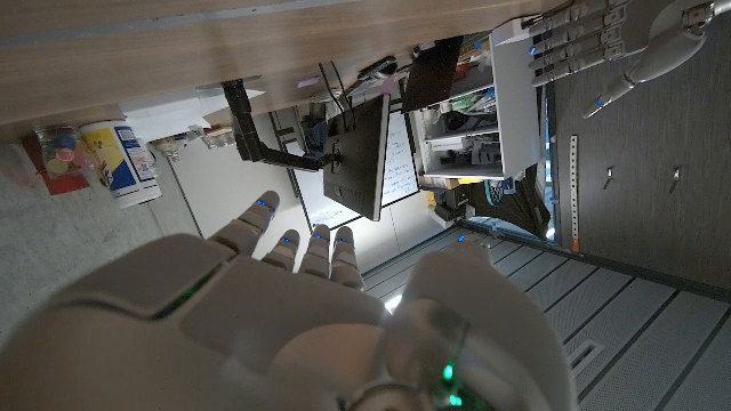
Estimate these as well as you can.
### how far away is the point at <329, 98> from the camera in this shot
No need to be exact. Tell me briefly.
About 4ft.

### Quick sanity check: the point at <415, 138> more than 6ft out from the camera? Write 1 for yes and 0 for no.
1

### For this image, is the camera closer to the point at <155, 111> or not, when compared with the point at <223, 97>? Write 1 for yes and 0 for no.
1

### In this picture, how far from the camera is the point at <567, 87>? No need to be exact. Tell me briefly.
Close to 6ft.

### How far does the point at <418, 193> lie from the point of view of this shot? No need to be exact. Tell me briefly.
9ft, roughly.

### Please determine how far apart the point at <155, 111> and the point at <567, 87> are. No need to be exact. Tell me briefly.
8ft

### Please report the distance between the lens and the point at <628, 331>. No need to be exact. Tell me briefly.
Looks like 5ft.

### Distance of the point at <418, 193> relative to the point at <415, 138>? No need to be exact. Tell me briefly.
Best guess: 2ft.

